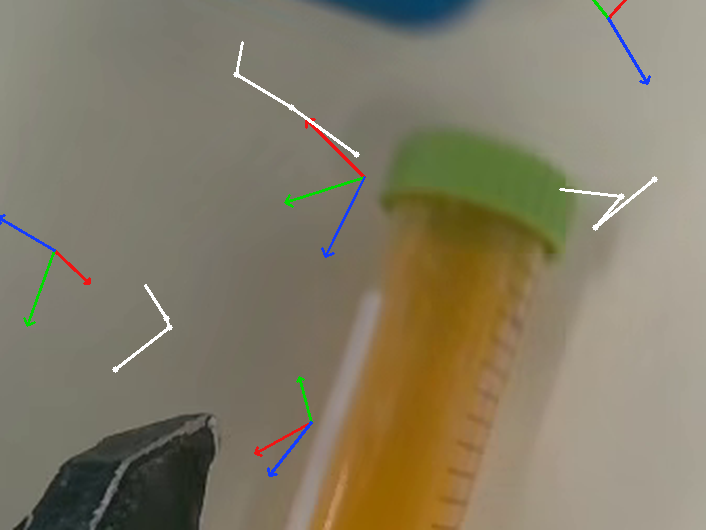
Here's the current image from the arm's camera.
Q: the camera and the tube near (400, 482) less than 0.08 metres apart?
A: No
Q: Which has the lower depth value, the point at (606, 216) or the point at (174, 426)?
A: point at (174, 426)
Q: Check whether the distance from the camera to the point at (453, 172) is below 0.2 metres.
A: Yes
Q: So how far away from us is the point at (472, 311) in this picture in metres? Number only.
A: 0.144
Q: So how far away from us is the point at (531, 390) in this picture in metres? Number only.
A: 0.158
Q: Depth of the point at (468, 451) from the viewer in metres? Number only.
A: 0.142
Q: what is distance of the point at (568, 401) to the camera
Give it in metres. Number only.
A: 0.157
